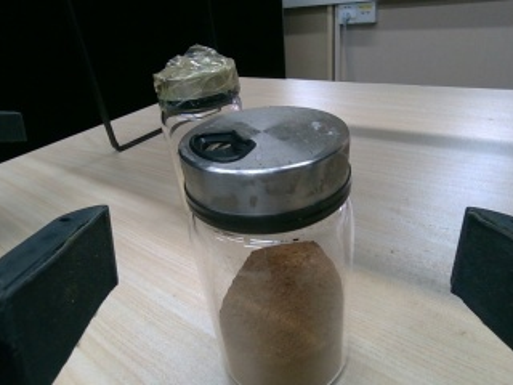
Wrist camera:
### Suppose one were moved onto the camera's line of sight to the other, both keeping their distances. Which of the jar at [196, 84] or the metal shaker lid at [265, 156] would be blocked?
the jar

### To make 'the metal shaker lid is ___ the camera than the jar' true, which would you put in the blank, closer to or farther from?
closer to

